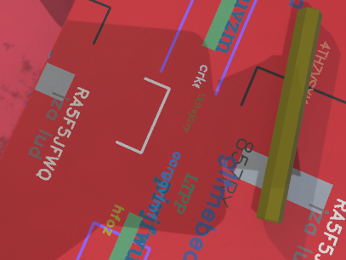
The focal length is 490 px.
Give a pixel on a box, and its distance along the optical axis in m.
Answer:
(191, 138), 0.176 m

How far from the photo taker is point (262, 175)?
0.572 ft

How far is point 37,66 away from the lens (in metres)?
0.203

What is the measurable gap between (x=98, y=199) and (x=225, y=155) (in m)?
0.047

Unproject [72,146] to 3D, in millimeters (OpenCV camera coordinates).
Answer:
(-36, 6, 175)

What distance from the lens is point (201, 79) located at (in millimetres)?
178

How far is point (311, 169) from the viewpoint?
17.5 cm

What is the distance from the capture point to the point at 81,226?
0.172 m

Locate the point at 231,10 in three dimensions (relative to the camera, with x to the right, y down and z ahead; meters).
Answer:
(0.021, -0.043, 0.181)

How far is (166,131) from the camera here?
17.6 cm

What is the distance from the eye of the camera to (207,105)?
0.581 ft

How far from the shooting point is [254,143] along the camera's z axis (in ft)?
0.576
